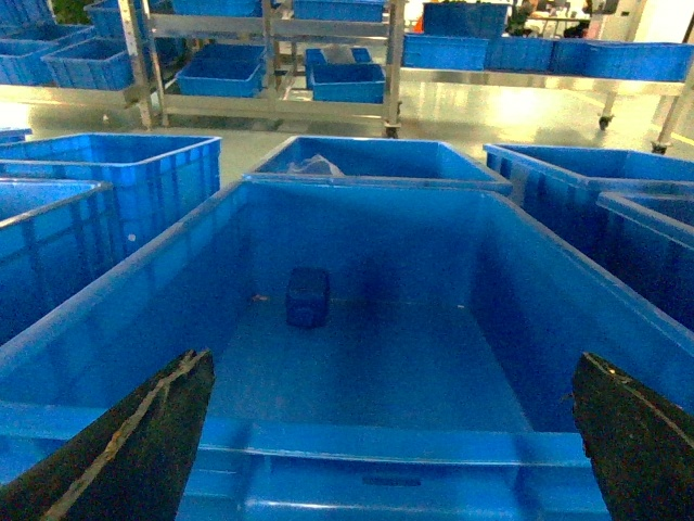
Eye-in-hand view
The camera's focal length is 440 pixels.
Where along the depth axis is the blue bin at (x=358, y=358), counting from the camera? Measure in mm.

464 millimetres

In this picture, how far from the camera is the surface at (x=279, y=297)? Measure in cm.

57.4 centimetres

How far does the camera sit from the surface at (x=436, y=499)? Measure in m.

0.157 metres

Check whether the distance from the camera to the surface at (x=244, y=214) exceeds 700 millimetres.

no

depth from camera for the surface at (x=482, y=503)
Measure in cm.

15.6 centimetres

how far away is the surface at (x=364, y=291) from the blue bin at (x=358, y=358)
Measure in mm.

127 millimetres

